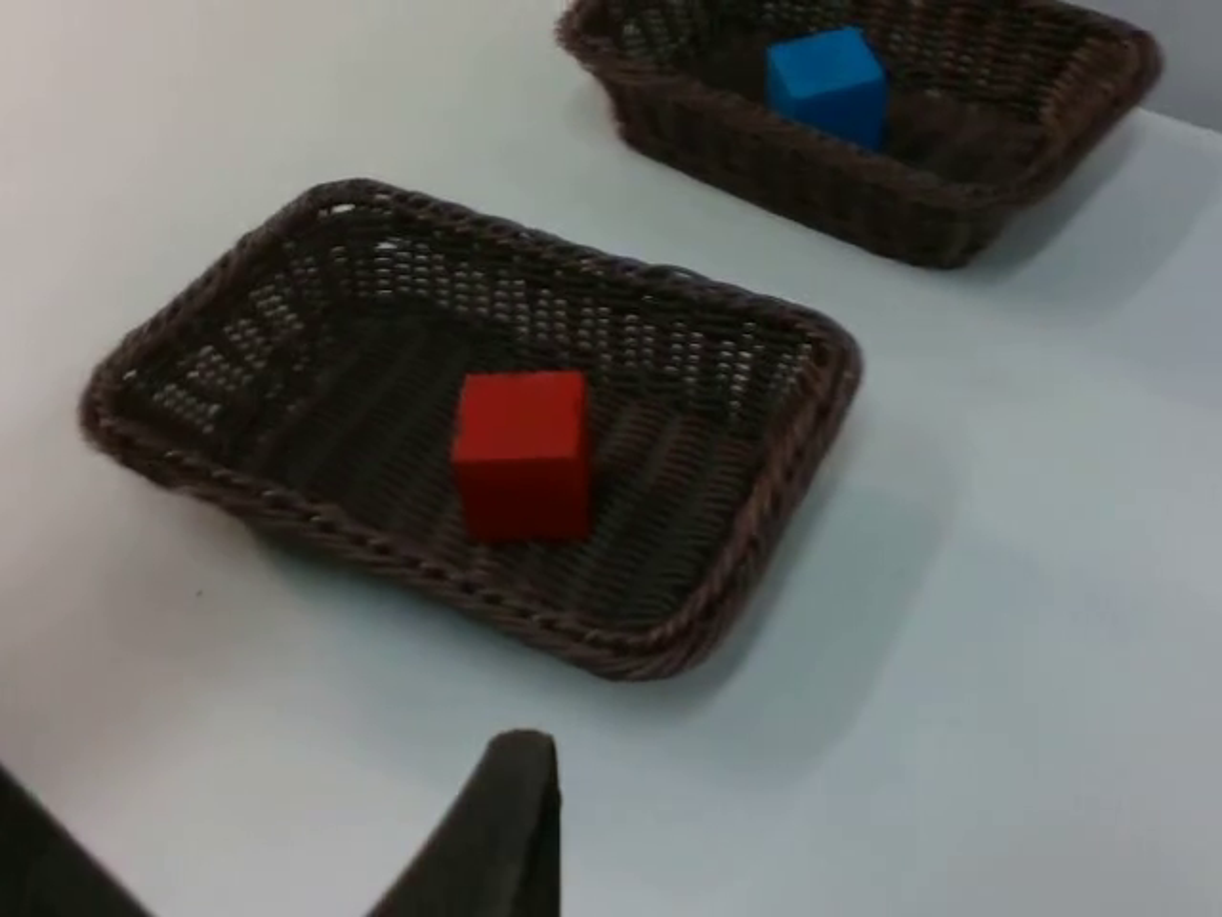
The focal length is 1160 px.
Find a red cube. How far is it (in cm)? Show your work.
Position in the image: (520, 457)
Opposite edges: (517, 372), (522, 540)
Apparent size = √((522 - 517)² + (540 - 372)²) = 168 px
True size ≈ 6.9 cm
Distance from the camera = focal length · true size / apparent size = 1160 · 6.9 / 168 = 47.6 cm
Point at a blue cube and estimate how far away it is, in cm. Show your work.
Position in the image: (825, 77)
Opposite edges: (768, 87), (886, 87)
Apparent size = 886 - 768 = 118 px
True size ≈ 6.2 cm
Distance from the camera = focal length · true size / apparent size = 1160 · 6.2 / 118 = 60.9 cm
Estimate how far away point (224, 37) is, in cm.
80.6
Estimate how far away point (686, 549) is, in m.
0.475
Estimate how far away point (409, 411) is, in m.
0.539
